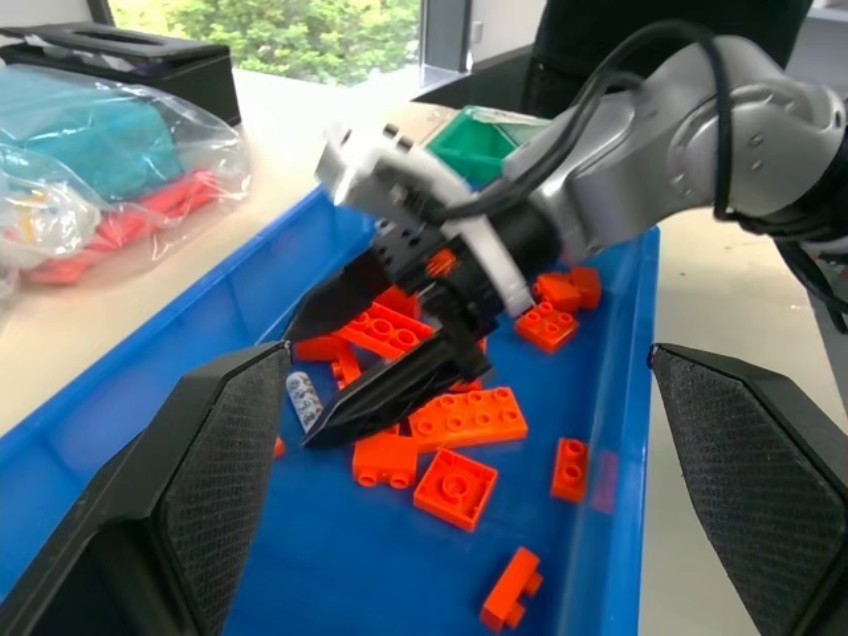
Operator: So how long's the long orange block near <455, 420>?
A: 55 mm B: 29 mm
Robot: A
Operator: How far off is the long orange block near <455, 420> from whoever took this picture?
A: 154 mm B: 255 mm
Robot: B
